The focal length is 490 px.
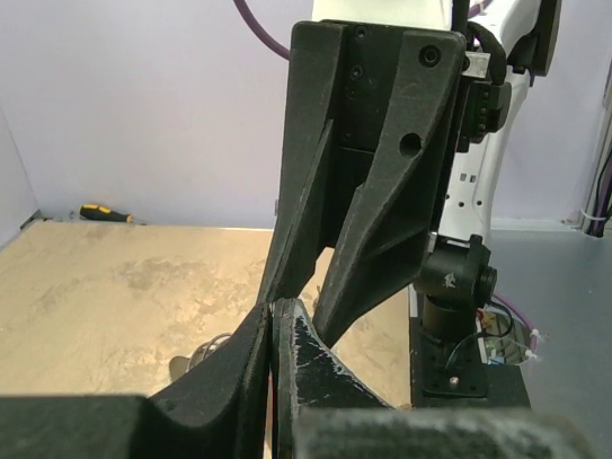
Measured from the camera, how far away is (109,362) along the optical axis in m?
0.61

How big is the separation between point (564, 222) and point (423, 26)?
2.431 feet

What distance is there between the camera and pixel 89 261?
0.81 meters

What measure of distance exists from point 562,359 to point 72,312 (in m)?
0.65

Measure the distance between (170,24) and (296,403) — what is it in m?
0.79

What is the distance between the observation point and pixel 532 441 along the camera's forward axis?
3.3 centimetres

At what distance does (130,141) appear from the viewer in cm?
87.8

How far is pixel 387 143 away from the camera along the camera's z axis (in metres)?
0.17

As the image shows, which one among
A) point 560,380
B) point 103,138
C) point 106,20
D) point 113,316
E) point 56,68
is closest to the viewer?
point 560,380

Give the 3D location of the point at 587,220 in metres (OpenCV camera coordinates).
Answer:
(0.459, -0.015, 0.784)

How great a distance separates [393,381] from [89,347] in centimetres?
39.2

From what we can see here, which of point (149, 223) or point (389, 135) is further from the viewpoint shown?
point (149, 223)

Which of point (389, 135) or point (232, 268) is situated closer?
point (389, 135)

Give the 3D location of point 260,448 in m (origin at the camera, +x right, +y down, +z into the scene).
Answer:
(-0.008, 0.040, 0.088)

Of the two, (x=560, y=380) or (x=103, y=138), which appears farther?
(x=103, y=138)

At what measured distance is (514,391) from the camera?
1.736ft

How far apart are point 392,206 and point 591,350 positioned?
0.52 m

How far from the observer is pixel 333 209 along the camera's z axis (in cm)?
21.0

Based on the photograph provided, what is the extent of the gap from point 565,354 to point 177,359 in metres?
0.47

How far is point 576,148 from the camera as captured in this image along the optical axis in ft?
2.46

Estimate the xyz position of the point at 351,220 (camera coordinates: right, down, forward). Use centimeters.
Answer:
(1.6, -0.3, 16.8)

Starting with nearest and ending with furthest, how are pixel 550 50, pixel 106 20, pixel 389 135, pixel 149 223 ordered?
pixel 389 135, pixel 550 50, pixel 106 20, pixel 149 223

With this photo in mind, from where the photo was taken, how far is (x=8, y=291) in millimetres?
748
